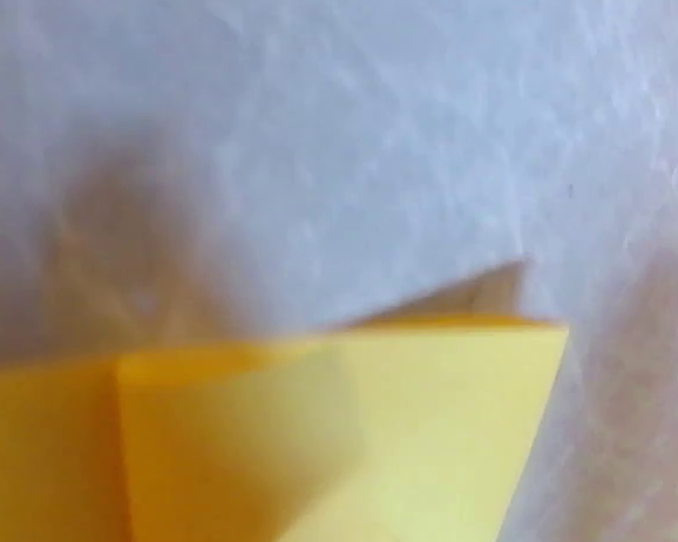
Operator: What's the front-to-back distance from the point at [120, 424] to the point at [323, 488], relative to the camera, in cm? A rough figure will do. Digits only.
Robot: 2
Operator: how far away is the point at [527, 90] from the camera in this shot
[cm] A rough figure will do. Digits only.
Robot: 11
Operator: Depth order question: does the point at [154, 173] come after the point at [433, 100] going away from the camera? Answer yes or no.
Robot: no
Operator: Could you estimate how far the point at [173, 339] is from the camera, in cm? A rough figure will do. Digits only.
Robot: 7
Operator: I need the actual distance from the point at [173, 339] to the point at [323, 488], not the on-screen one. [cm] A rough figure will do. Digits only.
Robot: 3
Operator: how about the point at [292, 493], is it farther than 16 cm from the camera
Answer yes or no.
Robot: no
